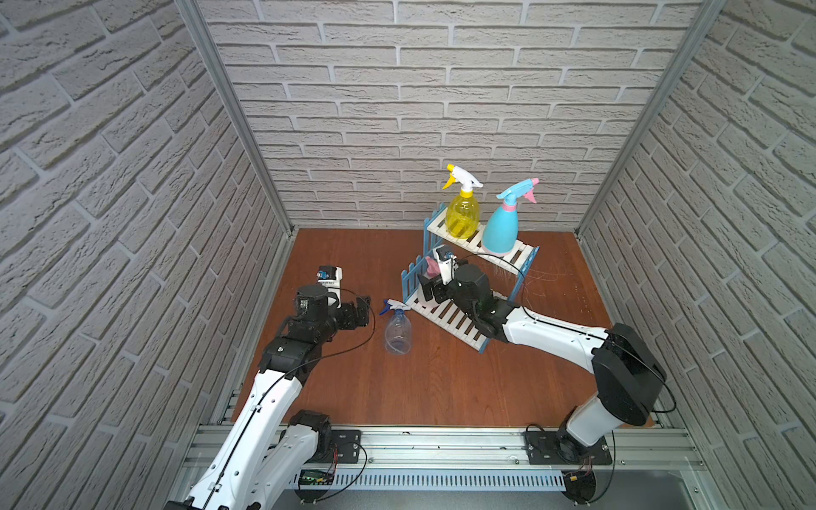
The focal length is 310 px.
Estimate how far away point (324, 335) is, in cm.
60.1
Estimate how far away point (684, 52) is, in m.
0.765
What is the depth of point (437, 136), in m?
0.969
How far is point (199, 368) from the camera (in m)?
0.773
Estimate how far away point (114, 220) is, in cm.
54.5
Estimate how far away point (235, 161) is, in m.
0.918
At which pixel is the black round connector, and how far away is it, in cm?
(580, 486), 71.1 cm
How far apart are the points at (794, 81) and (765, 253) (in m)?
0.309
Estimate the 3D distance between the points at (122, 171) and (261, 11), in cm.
48.8
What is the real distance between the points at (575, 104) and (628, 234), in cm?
44.4
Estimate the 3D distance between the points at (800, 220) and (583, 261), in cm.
60.9
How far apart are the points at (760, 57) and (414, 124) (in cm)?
76.3
